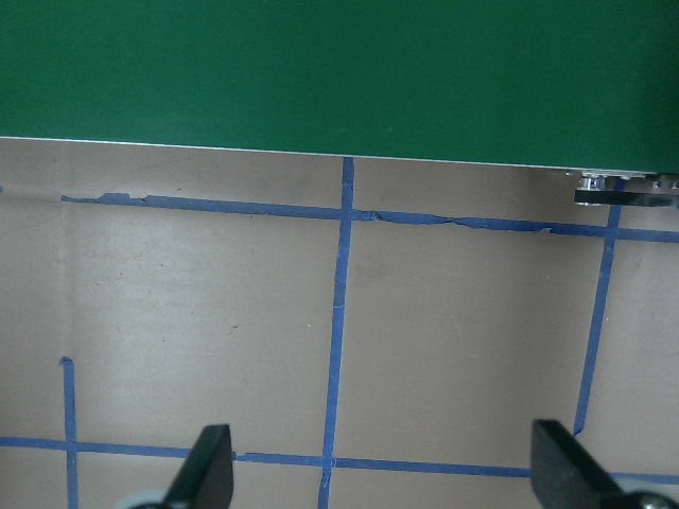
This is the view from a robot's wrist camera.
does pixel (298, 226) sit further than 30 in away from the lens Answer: no
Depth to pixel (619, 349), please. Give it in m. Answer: 0.46 m
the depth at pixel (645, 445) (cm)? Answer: 48 cm
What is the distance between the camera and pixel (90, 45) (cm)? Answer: 34 cm
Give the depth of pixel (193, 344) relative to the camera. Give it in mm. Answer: 455 mm
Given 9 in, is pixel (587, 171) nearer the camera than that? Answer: no
